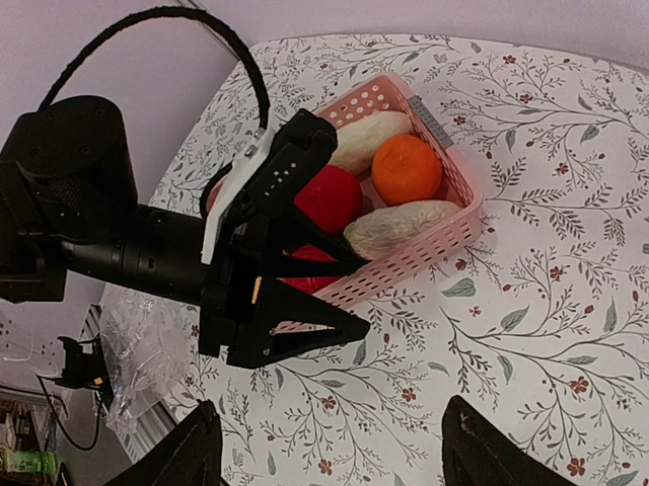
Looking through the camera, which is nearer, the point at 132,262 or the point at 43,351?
the point at 132,262

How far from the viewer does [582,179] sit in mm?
284

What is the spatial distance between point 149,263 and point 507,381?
0.301 m

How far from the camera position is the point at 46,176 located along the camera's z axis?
116 millimetres

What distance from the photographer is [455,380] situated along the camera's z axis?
0.946 feet

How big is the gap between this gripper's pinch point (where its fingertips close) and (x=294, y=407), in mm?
301

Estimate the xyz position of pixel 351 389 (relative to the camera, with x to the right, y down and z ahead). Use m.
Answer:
(0.026, 0.154, 0.336)

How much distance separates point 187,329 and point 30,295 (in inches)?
13.38

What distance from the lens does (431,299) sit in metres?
0.329

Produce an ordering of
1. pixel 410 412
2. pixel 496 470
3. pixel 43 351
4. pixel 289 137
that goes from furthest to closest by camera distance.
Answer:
pixel 43 351 > pixel 410 412 > pixel 289 137 > pixel 496 470

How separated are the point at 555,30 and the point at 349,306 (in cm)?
44.8

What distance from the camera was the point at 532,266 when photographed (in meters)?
0.287

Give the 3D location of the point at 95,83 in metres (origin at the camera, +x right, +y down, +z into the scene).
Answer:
(-0.481, -0.330, 0.560)

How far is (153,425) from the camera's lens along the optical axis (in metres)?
0.460

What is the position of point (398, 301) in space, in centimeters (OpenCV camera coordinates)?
(7.4, 6.2, 34.7)

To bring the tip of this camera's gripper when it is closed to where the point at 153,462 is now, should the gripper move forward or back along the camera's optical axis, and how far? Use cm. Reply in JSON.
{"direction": "back", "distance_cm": 3.4}

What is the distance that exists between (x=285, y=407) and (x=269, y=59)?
65.7 cm

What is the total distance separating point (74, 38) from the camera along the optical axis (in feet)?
1.596

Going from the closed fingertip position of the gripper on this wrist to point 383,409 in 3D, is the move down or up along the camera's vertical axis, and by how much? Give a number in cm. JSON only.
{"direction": "down", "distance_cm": 11.5}

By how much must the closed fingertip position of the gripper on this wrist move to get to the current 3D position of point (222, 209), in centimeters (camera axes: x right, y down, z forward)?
(-5.3, -6.8, 7.5)

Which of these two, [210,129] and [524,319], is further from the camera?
[210,129]

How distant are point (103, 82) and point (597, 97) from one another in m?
0.853

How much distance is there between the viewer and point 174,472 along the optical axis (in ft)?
0.199

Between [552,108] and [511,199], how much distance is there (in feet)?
0.439

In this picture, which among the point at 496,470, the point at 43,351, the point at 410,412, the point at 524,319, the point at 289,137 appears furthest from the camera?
the point at 43,351

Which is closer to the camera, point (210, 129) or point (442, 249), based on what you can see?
point (442, 249)

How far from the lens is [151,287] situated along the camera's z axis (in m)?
0.192
